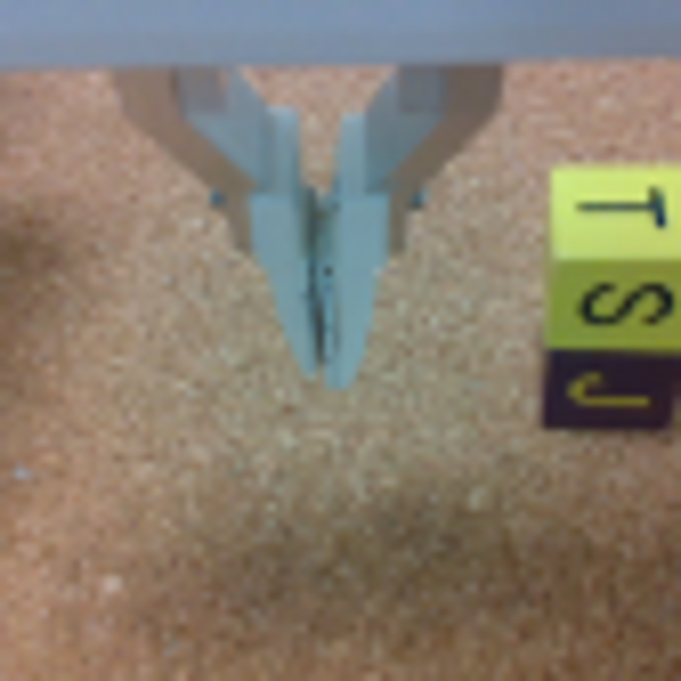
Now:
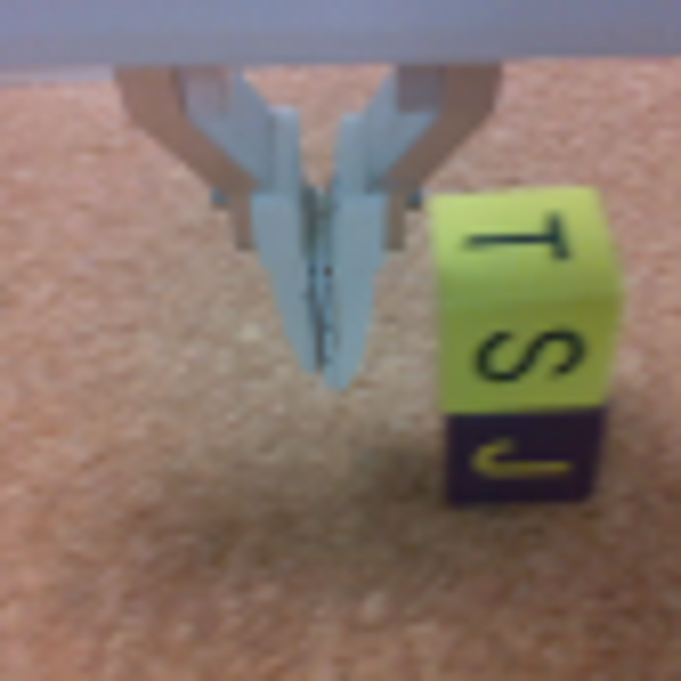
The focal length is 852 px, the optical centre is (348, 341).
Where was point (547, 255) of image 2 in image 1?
[648, 221]
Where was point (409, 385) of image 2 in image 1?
[511, 327]
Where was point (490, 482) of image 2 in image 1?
[581, 410]
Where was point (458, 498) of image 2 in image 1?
[552, 422]
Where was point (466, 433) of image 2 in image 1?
[565, 367]
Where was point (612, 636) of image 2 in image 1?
[678, 538]
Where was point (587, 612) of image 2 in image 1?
[658, 518]
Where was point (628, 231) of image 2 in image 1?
out of view
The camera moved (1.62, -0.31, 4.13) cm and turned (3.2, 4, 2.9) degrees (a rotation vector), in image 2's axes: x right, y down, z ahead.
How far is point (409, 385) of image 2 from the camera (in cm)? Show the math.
In image 1: (511, 327)
Lens distortion: small
With the camera's turn undone = (511, 327) rotated by (-3.2, -4, -2.9) degrees = (450, 368)
Shift in x = 450 - 409 = 41 px
Pixels from centre = 450 - 348 = 102 px
Depth = (focal length · move right - pixels from centre · move ahead) / shift = (852 · 1.62 - 102 · 4.13) / 41 = (1380.24 - 421.26) / 41 = 958.98 / 41 = 23.4 cm
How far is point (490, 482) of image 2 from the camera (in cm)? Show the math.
In image 1: (581, 410)
Lens distortion: small
With the camera's turn undone = (581, 410) rotated by (-3.2, -4, -2.9) degrees = (524, 446)
Shift in y = 446 - 482 = -36 px
Pixels from centre = 446 - 341 = 105 px
Depth = (focal length · move down - pixels from centre · move ahead) / shift = (852 · (-0.31) - 105 · 4.13) / (-36) = (-264.12 - 433.65) / (-36) = -697.77 / (-36) = 19.4 cm
